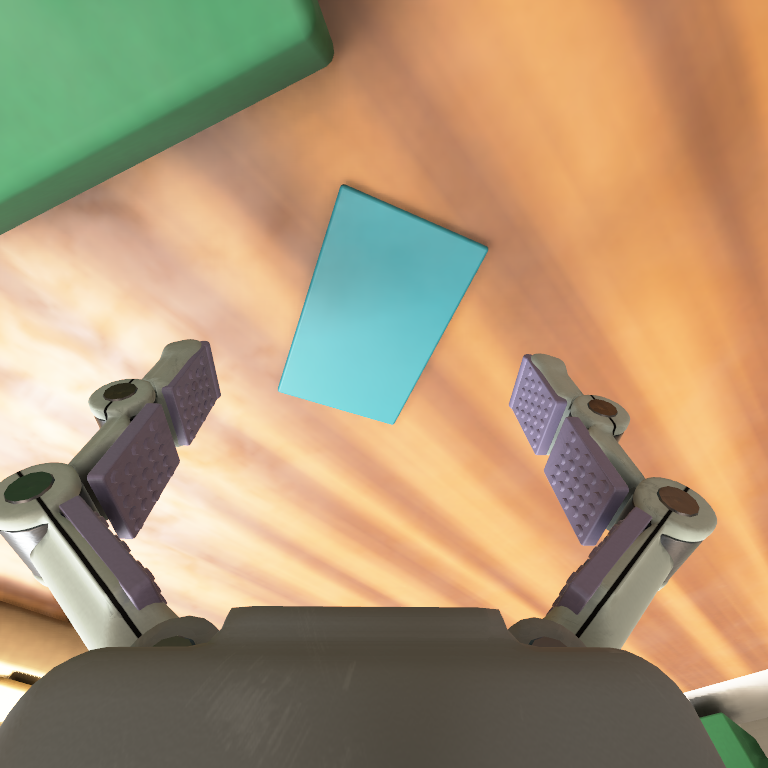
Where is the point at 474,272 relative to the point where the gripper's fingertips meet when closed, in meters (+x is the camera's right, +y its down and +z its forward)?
(0.041, -0.040, 0.014)

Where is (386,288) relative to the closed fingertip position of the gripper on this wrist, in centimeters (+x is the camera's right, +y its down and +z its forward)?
(0.6, -3.4, 1.7)

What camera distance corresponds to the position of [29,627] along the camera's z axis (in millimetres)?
282

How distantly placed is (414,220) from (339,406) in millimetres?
91

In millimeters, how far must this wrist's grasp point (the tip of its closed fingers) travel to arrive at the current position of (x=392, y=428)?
69

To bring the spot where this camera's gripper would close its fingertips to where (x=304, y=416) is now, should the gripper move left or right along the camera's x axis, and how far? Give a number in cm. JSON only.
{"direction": "left", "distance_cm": 3.4}

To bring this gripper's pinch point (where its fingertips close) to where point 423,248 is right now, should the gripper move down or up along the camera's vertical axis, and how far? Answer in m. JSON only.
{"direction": "up", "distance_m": 0.047}

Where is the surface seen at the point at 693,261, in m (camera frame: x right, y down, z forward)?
(0.125, -0.049, 0.158)

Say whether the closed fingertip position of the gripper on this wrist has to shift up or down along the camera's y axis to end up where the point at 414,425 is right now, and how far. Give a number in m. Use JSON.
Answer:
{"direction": "down", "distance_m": 0.025}

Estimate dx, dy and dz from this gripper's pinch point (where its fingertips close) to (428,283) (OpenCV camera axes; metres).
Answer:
(0.023, -0.036, 0.016)

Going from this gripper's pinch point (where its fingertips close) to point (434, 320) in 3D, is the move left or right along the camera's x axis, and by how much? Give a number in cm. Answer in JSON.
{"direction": "right", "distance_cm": 2.7}

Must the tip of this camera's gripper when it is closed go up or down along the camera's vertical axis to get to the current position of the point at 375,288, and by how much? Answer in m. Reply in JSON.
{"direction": "up", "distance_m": 0.034}

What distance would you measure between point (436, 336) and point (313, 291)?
0.181 ft

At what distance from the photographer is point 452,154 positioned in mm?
134

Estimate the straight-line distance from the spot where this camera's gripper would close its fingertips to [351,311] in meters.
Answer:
0.04

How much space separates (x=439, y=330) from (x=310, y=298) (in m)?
0.06

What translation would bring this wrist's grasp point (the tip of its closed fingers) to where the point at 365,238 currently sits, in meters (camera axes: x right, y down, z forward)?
(-0.001, -0.050, 0.006)

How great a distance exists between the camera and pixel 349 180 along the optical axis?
0.14 meters

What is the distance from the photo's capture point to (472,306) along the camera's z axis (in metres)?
0.17

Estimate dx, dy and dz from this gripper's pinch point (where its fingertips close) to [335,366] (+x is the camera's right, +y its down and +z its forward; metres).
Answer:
(-0.016, -0.004, 0.037)
